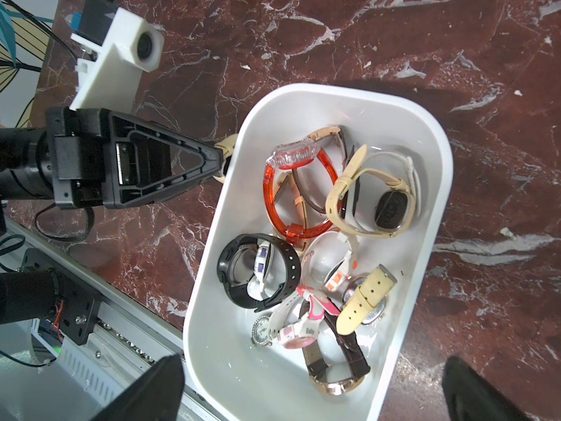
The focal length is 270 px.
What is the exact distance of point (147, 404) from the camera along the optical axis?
81 millimetres

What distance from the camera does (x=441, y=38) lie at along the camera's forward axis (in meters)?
0.22

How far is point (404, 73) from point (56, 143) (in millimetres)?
272

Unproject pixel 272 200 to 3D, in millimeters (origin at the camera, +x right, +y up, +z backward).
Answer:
(-6, 7, -232)

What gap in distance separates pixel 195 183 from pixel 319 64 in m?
0.17

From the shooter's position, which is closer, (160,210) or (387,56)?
(387,56)

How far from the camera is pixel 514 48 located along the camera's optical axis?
0.20 meters

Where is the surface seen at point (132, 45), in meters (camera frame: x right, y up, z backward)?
(-0.110, 0.116, -0.217)

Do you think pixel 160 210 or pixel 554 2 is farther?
pixel 160 210

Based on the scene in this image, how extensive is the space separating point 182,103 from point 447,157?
32.2 centimetres

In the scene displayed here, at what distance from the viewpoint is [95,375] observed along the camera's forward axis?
0.38 m

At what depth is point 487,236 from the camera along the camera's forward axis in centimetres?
19.1

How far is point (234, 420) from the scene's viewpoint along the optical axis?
0.665ft

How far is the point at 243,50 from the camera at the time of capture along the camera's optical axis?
32.4cm

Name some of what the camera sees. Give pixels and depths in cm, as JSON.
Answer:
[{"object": "storage box", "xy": [407, 105], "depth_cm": 16.7}]

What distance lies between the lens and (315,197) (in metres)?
0.26

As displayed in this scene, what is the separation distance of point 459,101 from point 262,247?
0.666 feet

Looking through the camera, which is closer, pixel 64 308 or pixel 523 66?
pixel 523 66
